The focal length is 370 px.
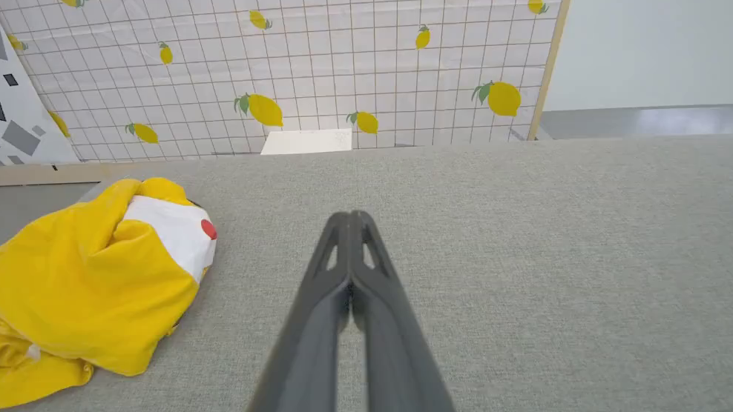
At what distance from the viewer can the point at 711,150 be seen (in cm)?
40.8

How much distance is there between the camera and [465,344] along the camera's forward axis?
0.753 ft

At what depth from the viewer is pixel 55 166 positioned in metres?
0.983

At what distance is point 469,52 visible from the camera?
2.702 feet

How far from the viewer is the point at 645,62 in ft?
3.371

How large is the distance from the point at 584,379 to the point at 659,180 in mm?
245

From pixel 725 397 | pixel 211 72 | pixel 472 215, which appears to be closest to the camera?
pixel 725 397

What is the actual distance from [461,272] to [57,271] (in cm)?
27.1

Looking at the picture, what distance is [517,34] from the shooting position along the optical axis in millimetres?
801

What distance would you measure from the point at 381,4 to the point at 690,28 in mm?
851

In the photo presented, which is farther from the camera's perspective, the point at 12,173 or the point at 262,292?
the point at 12,173

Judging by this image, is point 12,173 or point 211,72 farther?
point 12,173

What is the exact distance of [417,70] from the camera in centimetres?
84.4

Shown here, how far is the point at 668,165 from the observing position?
14.94 inches

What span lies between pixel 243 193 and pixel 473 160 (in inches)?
9.75

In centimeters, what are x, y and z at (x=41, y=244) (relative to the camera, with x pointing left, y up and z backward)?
(22.5, -2.7, -23.0)

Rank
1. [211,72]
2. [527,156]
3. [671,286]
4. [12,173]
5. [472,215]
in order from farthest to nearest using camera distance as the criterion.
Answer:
[12,173] > [211,72] > [527,156] > [472,215] > [671,286]

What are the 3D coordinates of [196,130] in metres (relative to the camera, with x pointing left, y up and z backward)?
(0.448, 0.203, -0.924)

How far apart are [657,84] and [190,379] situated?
1347 mm

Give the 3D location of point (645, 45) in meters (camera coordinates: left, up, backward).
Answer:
(-0.749, 0.432, -0.997)

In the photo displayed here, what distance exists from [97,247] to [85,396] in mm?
95

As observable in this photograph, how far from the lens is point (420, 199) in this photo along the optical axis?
0.345 metres

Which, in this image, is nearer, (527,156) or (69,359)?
(69,359)
